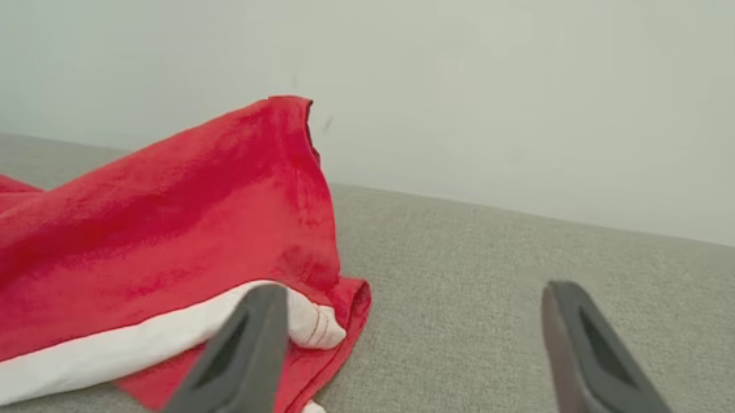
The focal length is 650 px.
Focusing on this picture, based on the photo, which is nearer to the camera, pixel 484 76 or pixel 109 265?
pixel 109 265

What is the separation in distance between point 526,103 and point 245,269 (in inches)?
14.22

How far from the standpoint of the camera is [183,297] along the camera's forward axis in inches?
10.82

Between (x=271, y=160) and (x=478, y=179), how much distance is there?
309 millimetres

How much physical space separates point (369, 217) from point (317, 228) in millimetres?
109

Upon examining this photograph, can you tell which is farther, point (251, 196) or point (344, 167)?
point (344, 167)

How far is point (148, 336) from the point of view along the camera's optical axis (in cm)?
25.8

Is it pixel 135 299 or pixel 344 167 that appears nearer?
pixel 135 299

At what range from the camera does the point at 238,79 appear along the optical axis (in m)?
0.600

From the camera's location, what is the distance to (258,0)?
0.568 meters

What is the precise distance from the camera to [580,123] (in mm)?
564

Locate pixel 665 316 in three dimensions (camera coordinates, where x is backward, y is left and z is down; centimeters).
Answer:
(-34.5, -16.8, 6.3)

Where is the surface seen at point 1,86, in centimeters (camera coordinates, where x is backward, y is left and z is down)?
(-64.0, 34.3, -11.2)

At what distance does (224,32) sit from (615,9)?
0.337 metres

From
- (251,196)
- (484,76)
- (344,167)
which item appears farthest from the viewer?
(344,167)

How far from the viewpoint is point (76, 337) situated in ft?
0.853

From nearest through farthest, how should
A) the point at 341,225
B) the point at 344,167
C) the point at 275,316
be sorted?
the point at 275,316 < the point at 341,225 < the point at 344,167

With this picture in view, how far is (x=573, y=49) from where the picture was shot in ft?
1.769

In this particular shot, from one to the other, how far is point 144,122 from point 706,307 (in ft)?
1.677

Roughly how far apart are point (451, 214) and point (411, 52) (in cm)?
18.8

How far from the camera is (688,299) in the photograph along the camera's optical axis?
36.8 centimetres

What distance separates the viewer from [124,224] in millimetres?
295

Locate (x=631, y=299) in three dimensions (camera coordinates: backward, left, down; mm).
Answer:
(-359, -154, 55)
